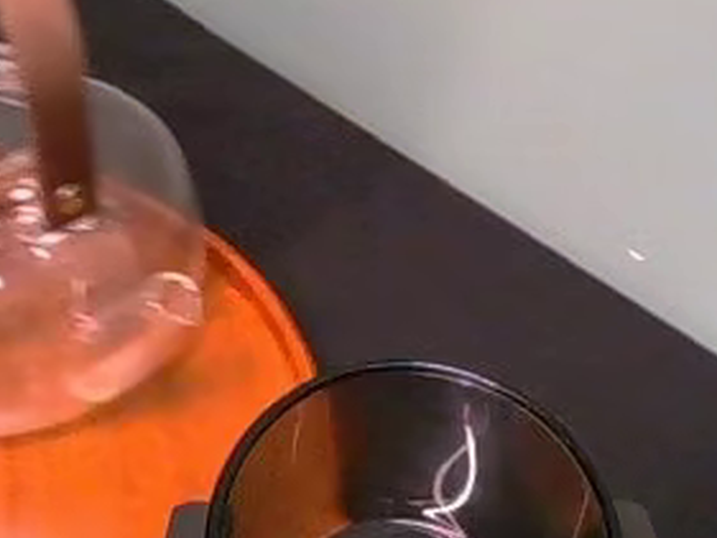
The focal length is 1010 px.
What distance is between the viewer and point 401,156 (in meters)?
0.493

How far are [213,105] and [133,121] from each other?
161 mm

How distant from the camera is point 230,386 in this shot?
1.211 ft

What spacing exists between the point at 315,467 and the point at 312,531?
0.054 feet

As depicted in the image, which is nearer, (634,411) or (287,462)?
(287,462)

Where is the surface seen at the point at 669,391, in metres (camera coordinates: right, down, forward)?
(0.120, 0.047, 0.388)

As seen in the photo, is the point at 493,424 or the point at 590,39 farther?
the point at 590,39

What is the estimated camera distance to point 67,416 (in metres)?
0.330

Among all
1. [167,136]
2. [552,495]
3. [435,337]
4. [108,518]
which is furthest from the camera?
[435,337]

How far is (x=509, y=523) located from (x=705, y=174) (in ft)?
0.742

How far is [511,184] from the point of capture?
0.455m

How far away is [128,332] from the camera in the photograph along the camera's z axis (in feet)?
1.024

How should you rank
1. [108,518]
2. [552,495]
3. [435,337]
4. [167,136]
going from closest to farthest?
1. [552,495]
2. [108,518]
3. [167,136]
4. [435,337]

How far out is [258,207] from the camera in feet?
1.494

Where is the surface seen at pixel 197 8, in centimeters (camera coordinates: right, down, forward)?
(-9.3, -15.1, 57.9)

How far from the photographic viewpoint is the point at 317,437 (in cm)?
19.0

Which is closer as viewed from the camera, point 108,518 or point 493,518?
point 493,518

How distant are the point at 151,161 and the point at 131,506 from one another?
114 mm

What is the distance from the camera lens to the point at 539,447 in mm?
184

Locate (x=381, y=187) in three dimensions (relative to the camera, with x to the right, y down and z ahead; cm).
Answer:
(1.1, -3.9, 47.2)

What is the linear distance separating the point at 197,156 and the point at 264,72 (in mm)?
85

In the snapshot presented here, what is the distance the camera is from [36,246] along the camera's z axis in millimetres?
303

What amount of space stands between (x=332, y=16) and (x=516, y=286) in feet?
0.553
